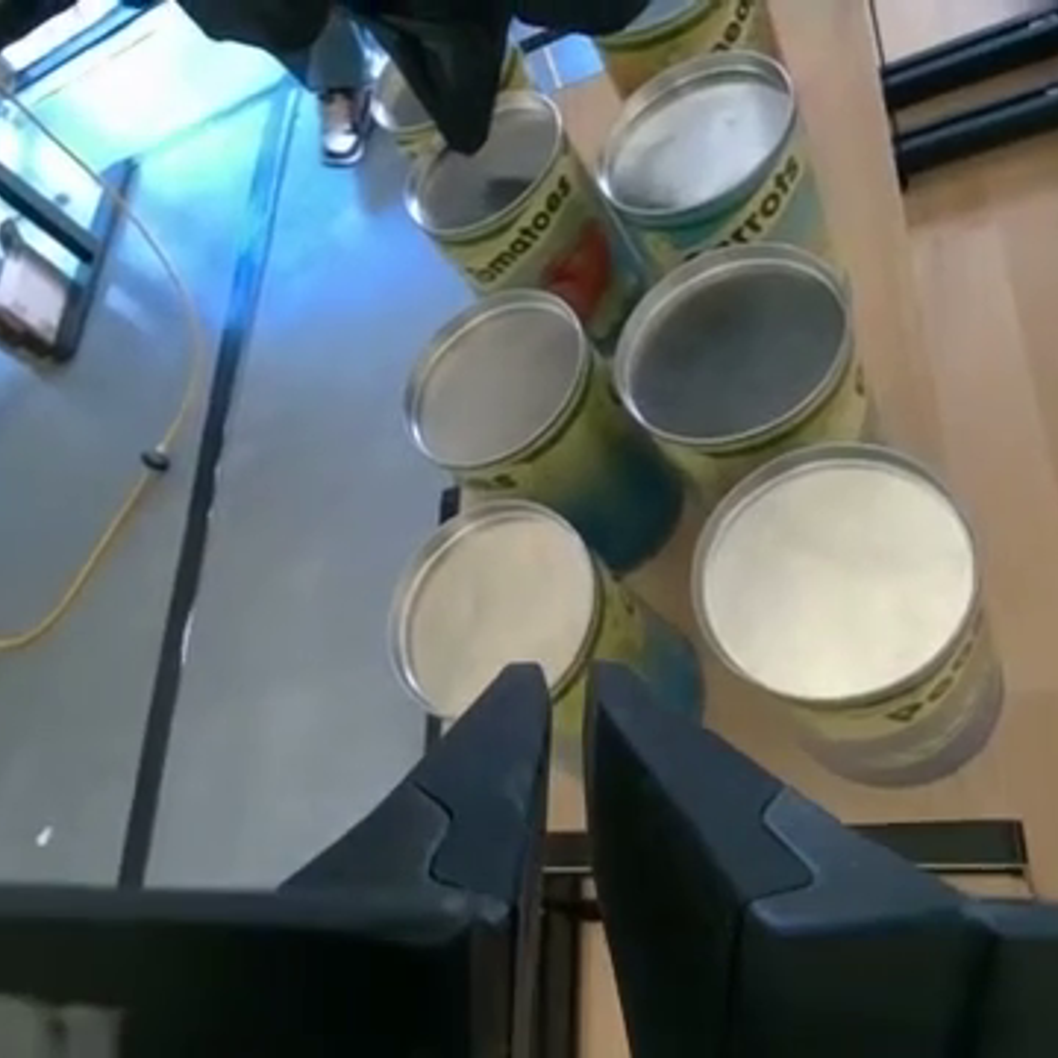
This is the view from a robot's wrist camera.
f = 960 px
Question: In the real world, how wide is the mid-table can near [742, 386]?
Answer: It measures about 6.5 centimetres.

Question: Estimate depth: the mid-table can near [742, 386].
Answer: Looks like 26.7 centimetres.

Question: Please compute the straight-line distance between the blue-labelled can near [506, 598] and the mid-table can near [742, 386].
Answer: Roughly 8.9 centimetres in a straight line.

